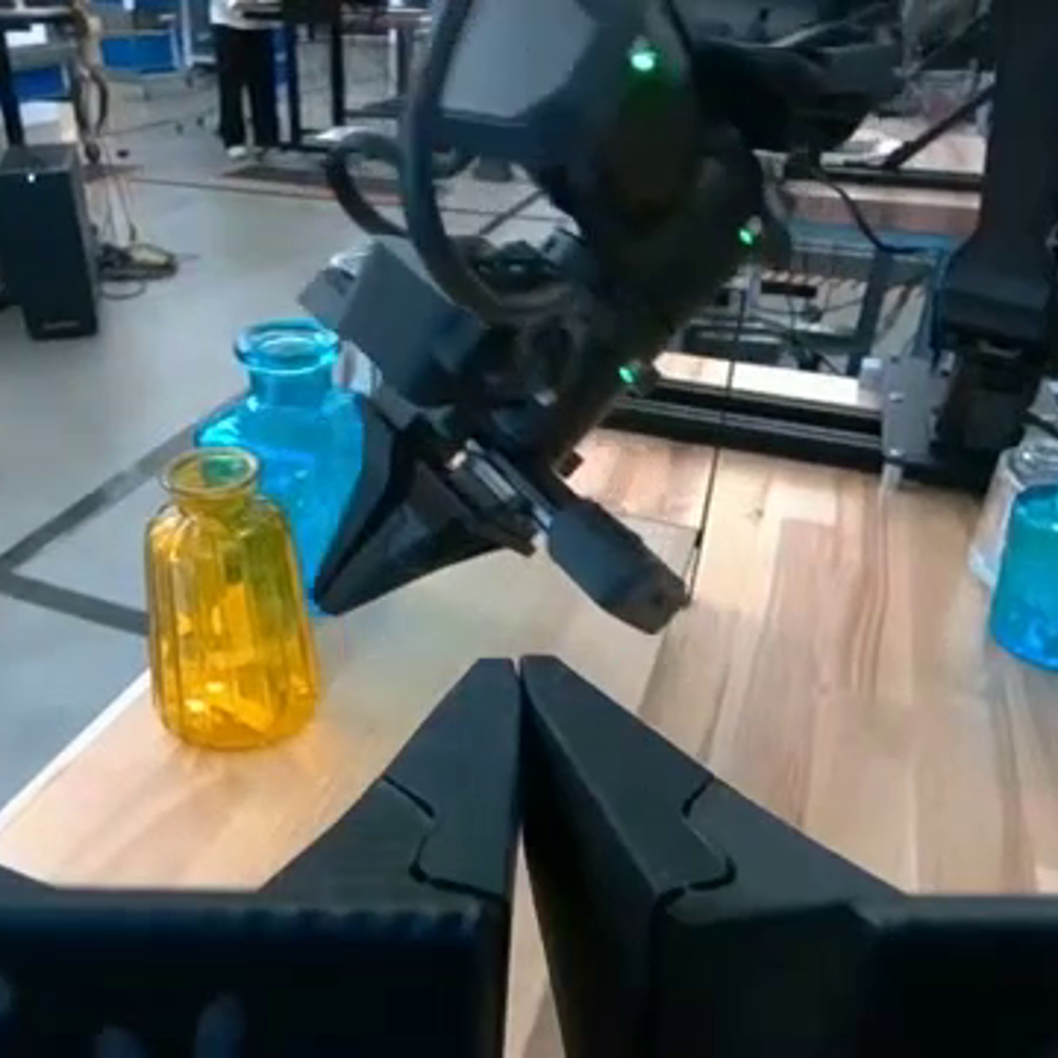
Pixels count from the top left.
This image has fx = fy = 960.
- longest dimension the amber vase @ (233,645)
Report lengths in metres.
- 0.118 metres
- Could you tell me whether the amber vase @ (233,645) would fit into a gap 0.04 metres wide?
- No
